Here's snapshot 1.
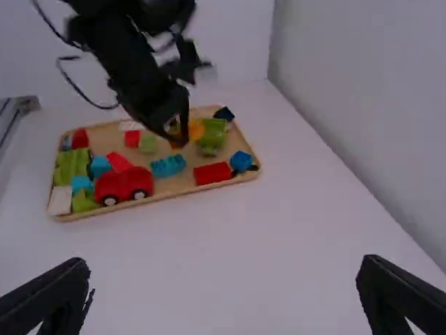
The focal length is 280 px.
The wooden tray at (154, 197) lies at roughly 47.6 centimeters from the camera.
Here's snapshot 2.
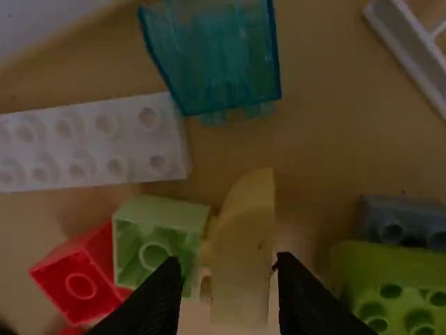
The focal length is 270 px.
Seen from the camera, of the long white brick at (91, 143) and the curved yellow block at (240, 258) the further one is the long white brick.
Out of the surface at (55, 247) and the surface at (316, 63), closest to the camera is the surface at (316, 63).
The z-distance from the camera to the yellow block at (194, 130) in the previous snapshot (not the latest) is 55.7 centimeters.
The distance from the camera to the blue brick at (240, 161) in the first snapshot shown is 52.0 centimeters.
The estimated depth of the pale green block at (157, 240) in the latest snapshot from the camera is 9.5 centimeters.
